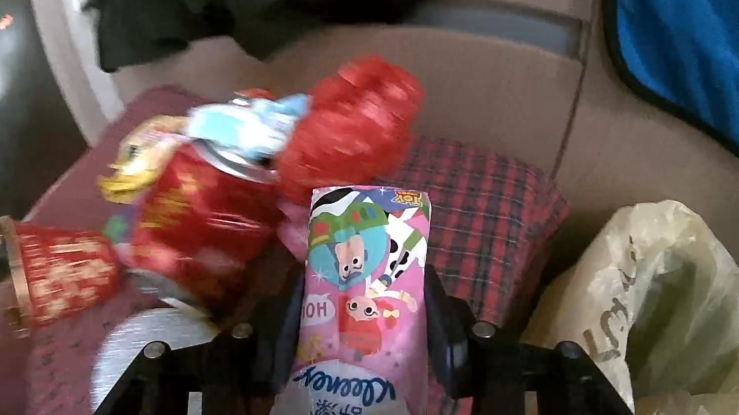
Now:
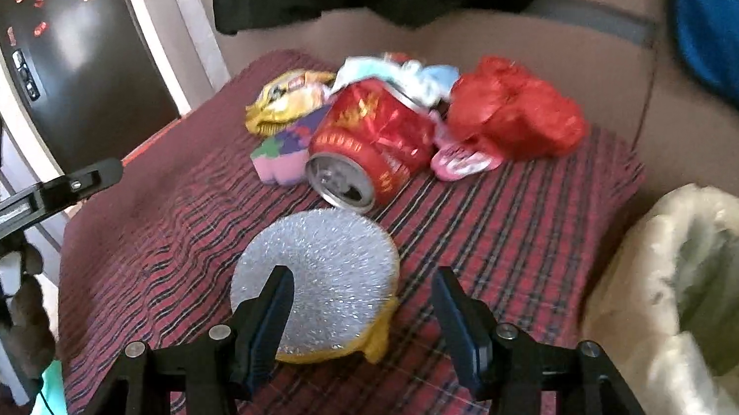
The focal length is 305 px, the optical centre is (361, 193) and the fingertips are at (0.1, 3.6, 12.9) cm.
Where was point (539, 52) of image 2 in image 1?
[429, 73]
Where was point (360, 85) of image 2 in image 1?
[182, 153]
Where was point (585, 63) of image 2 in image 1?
[488, 82]
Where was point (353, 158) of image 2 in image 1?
[156, 265]
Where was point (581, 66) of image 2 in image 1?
[482, 87]
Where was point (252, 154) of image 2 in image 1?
[99, 236]
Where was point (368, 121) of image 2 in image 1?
[190, 200]
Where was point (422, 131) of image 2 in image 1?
[261, 199]
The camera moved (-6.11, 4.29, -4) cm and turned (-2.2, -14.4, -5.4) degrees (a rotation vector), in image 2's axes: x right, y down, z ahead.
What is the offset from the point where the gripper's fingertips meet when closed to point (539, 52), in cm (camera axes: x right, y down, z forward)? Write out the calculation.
Match in image 1: (429, 73)
Lens distortion: too large to triangulate
Depth ≈ 23.3 cm
Right of the camera ≈ 17.1 cm
Down from the camera ≈ -13.6 cm
Offset = (right, down, depth) − fingertips = (17.1, -13.6, 23.3) − (0.1, 3.6, 12.9) = (17.0, -17.2, 10.4) cm
Between the fingers? no
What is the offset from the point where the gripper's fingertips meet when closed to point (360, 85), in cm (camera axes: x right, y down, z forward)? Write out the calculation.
Match in image 1: (182, 153)
Lens distortion: too large to triangulate
Depth ≈ 21.9 cm
Right of the camera ≈ -0.1 cm
Down from the camera ≈ -8.2 cm
Offset = (right, down, depth) − fingertips = (-0.1, -8.2, 21.9) − (0.1, 3.6, 12.9) = (-0.2, -11.8, 9.0) cm
Between the fingers? no
